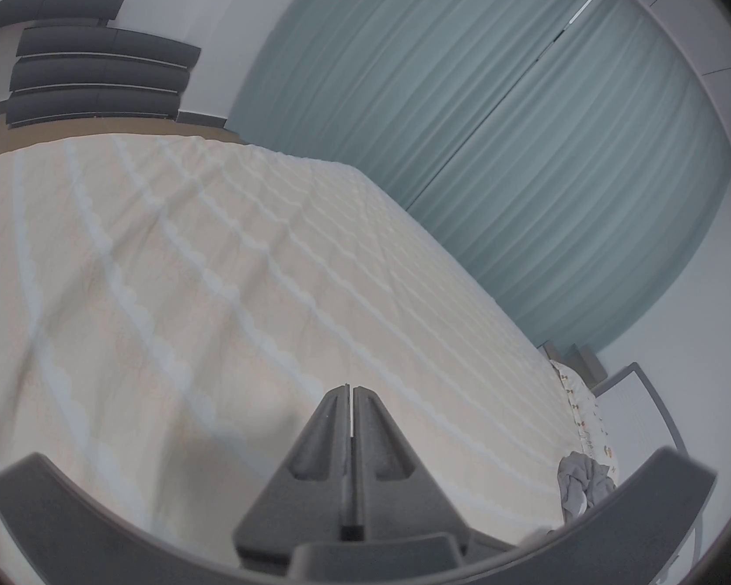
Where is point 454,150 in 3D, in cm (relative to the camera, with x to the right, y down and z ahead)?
(49.8, -75.8, 105.6)

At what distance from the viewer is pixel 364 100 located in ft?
3.504

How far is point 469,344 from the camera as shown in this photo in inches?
18.49

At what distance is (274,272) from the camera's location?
24.3cm

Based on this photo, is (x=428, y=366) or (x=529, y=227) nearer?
(x=428, y=366)

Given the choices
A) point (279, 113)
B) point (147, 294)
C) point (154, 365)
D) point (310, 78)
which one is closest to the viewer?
point (154, 365)

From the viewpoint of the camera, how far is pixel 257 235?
261 millimetres

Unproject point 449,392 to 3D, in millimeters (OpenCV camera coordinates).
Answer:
(123, 147, 310)

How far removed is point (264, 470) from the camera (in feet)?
0.397

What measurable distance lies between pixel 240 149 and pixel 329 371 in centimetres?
48.6

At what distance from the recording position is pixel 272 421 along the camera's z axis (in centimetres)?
14.7

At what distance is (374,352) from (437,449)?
0.137 meters

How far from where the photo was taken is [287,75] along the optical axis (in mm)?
1102

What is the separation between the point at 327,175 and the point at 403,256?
354 millimetres

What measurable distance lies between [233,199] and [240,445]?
0.973ft

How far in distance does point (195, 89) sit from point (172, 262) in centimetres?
190.3

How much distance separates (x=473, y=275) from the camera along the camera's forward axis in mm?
1310

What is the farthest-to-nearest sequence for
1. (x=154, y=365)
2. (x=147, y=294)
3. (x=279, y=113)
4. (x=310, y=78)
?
(x=279, y=113)
(x=310, y=78)
(x=147, y=294)
(x=154, y=365)

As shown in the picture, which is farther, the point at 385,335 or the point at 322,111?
the point at 322,111

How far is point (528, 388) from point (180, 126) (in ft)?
7.624

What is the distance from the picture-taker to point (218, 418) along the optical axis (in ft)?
0.404

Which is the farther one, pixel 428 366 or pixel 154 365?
pixel 428 366

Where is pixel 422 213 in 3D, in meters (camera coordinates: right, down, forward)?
(0.339, -0.459, 1.259)
